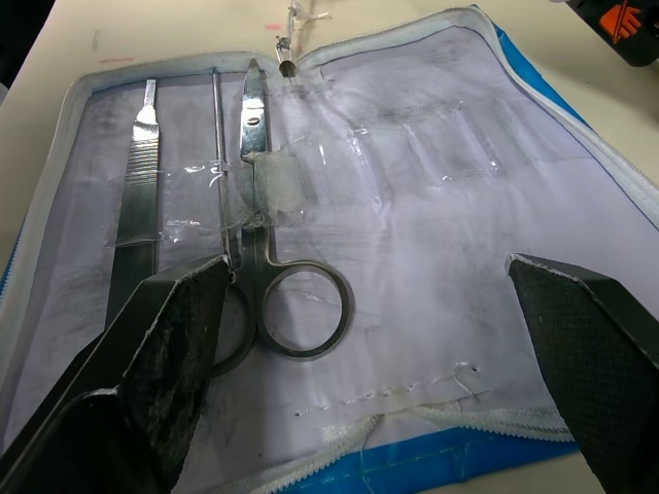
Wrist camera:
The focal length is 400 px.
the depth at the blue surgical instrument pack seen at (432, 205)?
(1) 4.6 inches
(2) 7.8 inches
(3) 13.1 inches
1
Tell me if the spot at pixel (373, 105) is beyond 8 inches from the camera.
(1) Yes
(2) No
2
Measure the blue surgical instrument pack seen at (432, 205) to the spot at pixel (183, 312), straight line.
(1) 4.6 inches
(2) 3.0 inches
2
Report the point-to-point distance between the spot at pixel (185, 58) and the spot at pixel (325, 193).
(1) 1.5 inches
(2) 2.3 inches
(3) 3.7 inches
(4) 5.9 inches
3
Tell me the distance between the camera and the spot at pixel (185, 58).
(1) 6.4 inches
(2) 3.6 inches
1
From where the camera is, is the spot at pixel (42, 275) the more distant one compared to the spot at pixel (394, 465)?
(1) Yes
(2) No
1
